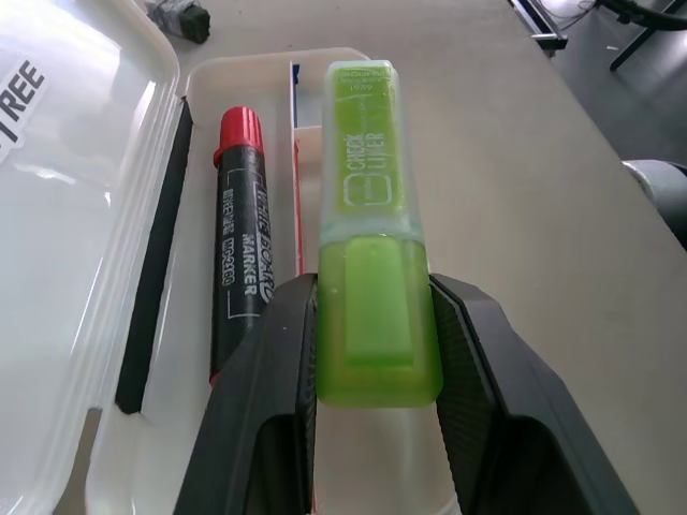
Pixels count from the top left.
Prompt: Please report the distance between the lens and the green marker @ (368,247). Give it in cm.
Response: 9.3 cm

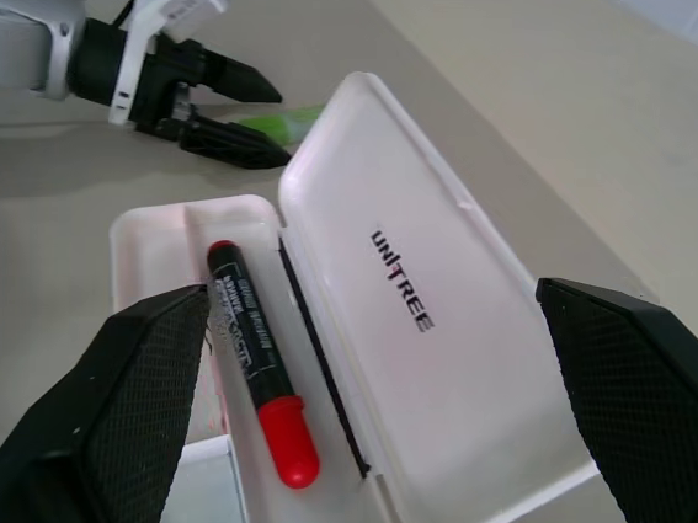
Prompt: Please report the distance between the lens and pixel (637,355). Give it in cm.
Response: 7.1 cm

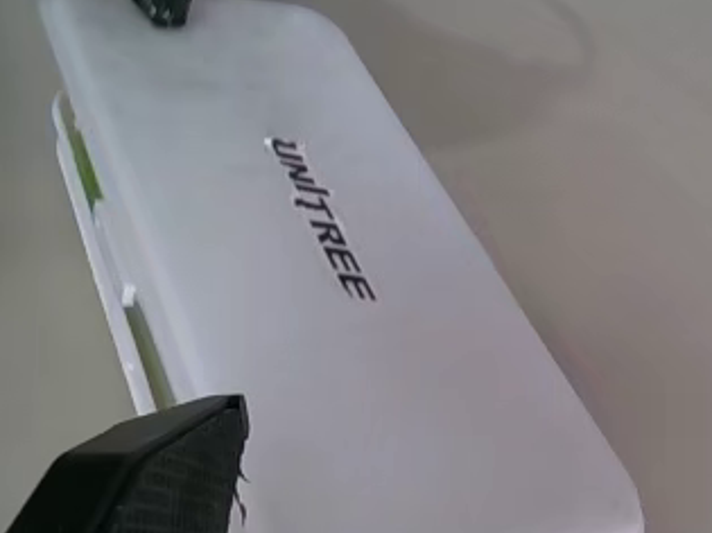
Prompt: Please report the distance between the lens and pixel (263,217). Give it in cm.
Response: 22.1 cm

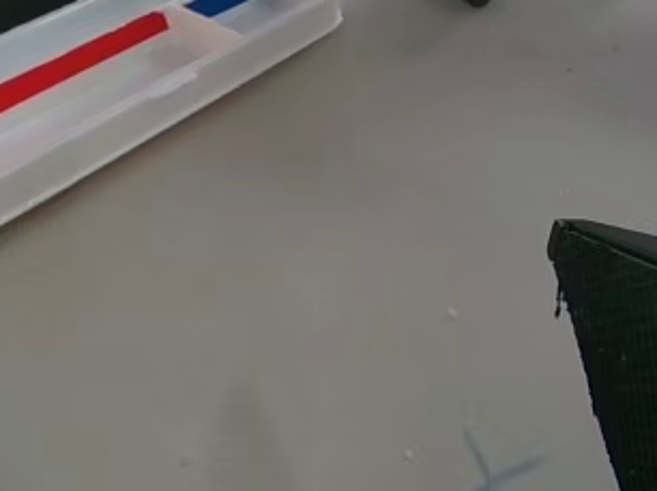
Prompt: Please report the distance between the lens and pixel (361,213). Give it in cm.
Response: 24.5 cm

